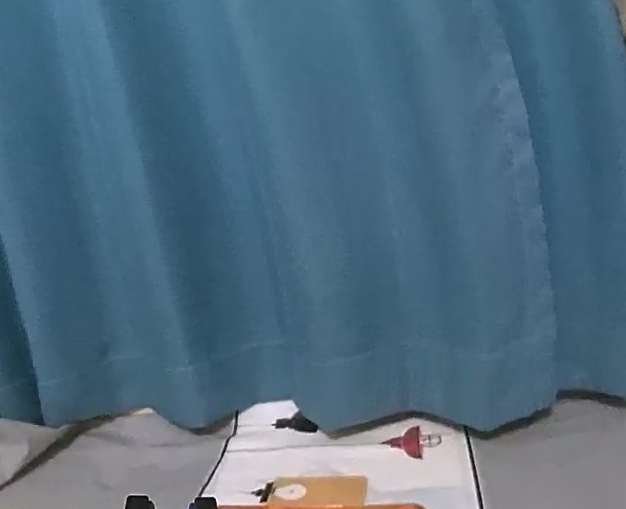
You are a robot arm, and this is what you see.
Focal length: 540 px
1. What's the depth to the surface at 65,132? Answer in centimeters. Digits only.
68.5
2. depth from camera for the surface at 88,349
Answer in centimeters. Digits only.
72.6
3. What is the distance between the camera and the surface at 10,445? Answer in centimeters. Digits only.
62.9
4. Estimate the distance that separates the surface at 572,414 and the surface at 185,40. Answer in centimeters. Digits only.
67.6
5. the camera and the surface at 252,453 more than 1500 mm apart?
no
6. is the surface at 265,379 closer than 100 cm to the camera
yes
